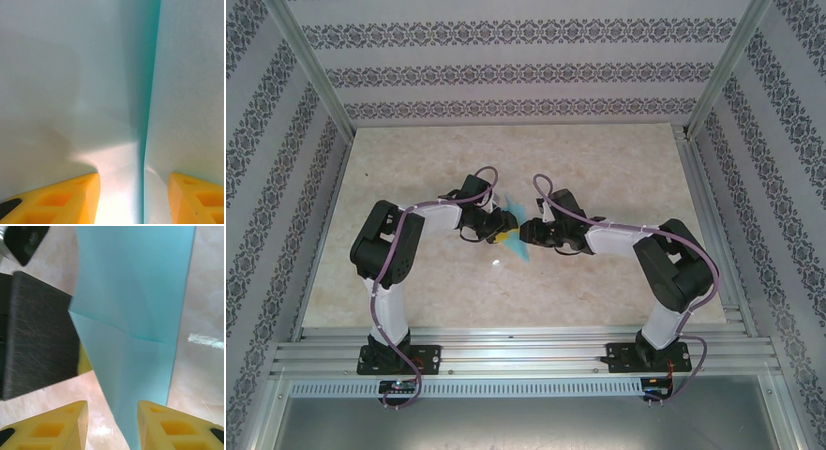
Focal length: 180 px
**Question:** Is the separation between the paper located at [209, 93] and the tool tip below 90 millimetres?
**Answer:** Yep.

